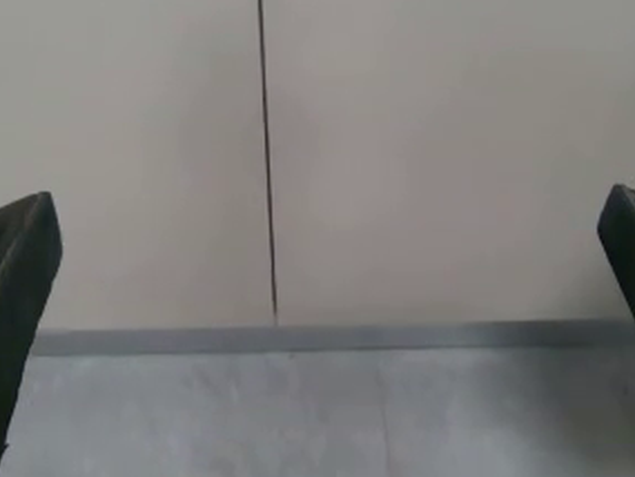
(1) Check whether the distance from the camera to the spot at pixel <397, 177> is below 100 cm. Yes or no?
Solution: yes
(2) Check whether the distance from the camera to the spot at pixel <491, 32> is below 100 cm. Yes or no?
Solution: yes
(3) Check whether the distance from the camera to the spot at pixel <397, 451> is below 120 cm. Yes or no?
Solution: yes
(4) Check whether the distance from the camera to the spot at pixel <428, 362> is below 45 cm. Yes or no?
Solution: no
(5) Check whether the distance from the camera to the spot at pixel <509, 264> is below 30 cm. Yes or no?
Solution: no
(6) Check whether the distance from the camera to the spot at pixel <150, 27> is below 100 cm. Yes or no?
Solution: yes
